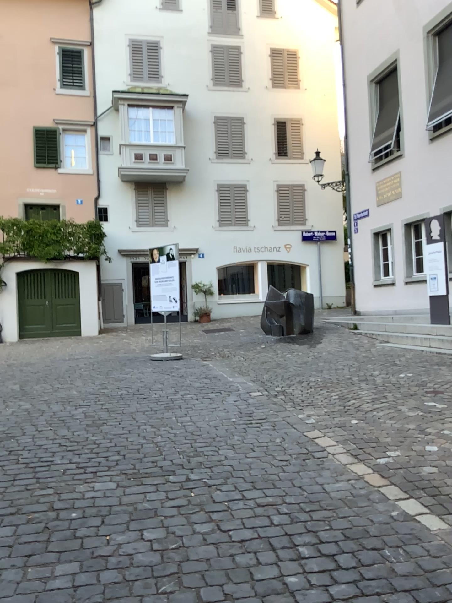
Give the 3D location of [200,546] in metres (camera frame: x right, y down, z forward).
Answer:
(-0.13, 1.32, 2.62)

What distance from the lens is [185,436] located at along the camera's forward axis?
4609 mm

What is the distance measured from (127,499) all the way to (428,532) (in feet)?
5.94

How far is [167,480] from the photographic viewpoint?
139 inches

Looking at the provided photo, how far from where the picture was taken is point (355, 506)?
306 cm

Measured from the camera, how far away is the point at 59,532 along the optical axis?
2.82 metres

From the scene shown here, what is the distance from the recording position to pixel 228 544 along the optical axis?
264 centimetres

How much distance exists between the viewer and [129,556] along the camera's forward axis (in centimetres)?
254

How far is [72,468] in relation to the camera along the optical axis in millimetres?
3791

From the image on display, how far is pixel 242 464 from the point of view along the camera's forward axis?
3826 millimetres

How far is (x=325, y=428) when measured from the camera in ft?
15.1

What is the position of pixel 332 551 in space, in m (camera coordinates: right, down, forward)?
(0.55, 1.32, 2.57)

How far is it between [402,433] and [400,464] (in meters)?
0.67

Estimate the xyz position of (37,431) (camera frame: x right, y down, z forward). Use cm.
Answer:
(-185, 135, 494)
